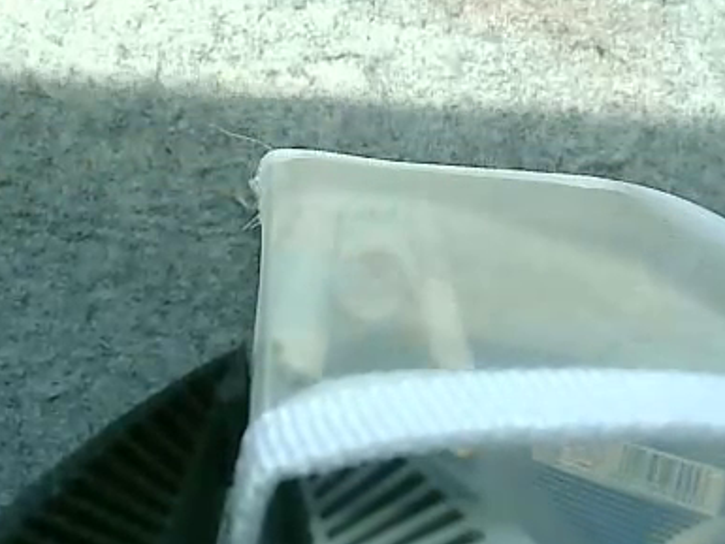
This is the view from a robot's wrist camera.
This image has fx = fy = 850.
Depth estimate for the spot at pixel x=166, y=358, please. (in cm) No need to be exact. 28 centimeters
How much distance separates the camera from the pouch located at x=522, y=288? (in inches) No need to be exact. 11 inches
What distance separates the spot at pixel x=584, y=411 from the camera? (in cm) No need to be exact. 11 centimeters
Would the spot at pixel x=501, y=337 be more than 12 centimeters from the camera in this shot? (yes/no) yes
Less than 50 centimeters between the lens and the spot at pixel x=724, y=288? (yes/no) yes
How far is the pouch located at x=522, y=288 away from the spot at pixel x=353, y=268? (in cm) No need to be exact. 5 centimeters
